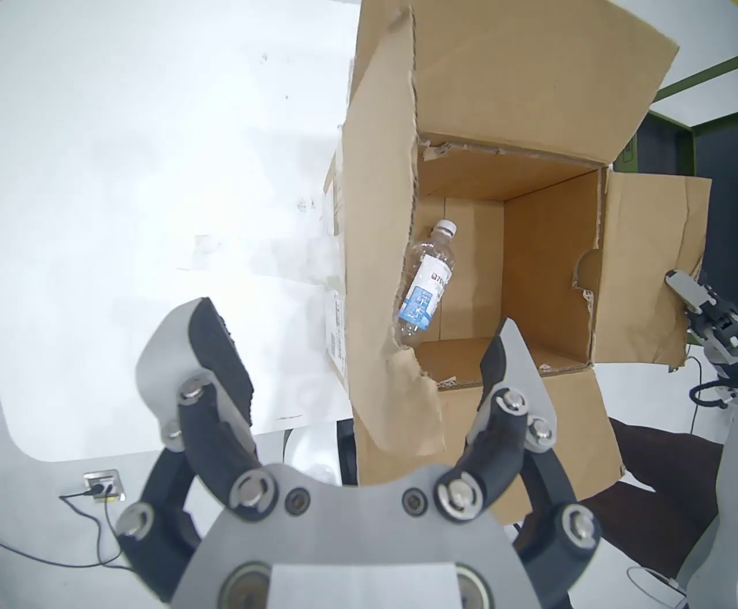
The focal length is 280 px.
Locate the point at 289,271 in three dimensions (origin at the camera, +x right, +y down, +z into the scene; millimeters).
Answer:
(-95, -48, 375)

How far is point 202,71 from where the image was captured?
1.049ft

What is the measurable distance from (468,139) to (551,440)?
0.262 meters

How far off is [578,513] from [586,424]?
31.8 cm

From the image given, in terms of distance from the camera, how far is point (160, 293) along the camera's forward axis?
1.105 ft

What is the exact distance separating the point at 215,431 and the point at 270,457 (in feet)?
3.693

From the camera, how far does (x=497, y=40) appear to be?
18.8 centimetres

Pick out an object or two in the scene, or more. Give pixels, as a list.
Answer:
- water bottle (427, 278)

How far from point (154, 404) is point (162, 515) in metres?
0.031

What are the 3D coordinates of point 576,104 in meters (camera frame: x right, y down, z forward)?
(0.196, -0.183, 0.230)

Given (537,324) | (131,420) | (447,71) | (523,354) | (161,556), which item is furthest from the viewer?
(537,324)

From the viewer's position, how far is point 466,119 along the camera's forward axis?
0.770 feet

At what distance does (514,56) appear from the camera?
19.8 cm

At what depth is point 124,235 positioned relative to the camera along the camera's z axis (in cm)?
32.0

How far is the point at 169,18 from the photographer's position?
301 millimetres

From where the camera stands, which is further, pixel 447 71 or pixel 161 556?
pixel 447 71

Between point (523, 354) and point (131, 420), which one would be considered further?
point (131, 420)

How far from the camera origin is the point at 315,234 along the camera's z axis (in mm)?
378
